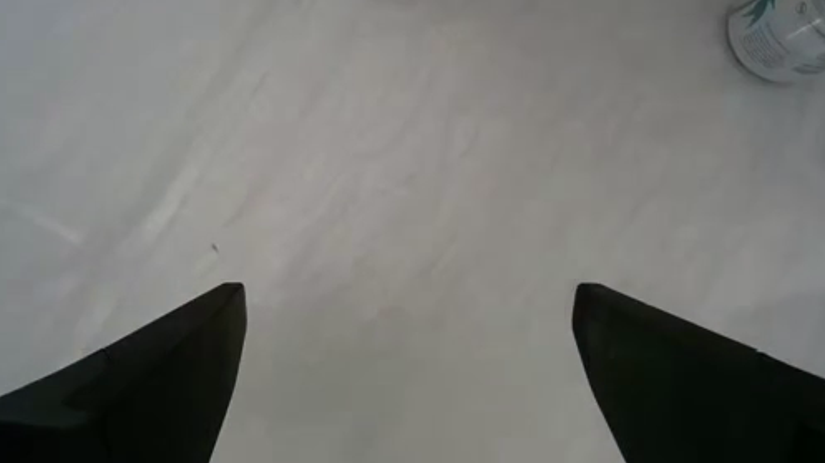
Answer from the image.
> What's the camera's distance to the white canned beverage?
The white canned beverage sits 238 mm from the camera.
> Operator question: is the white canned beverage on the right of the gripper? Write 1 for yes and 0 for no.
1
